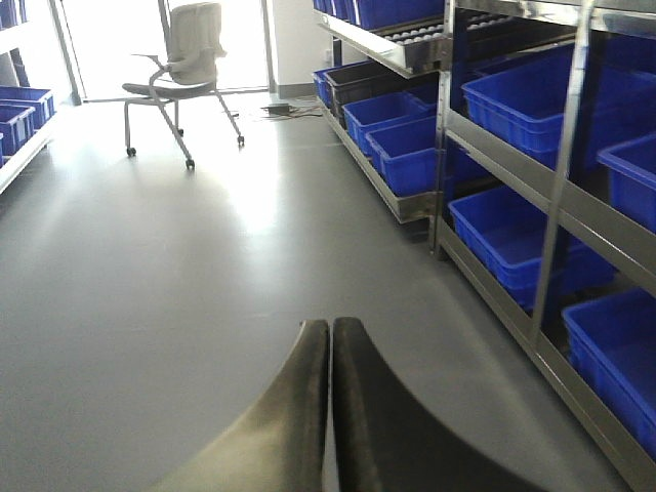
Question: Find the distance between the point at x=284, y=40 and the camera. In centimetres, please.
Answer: 428.4 centimetres

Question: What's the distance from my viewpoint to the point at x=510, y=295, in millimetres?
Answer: 1450 millimetres

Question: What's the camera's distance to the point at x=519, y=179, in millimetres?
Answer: 1293 millimetres

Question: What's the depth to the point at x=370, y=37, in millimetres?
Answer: 2061 millimetres

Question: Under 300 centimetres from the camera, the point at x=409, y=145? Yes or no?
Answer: yes

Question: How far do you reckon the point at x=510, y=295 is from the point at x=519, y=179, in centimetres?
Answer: 35.2 centimetres

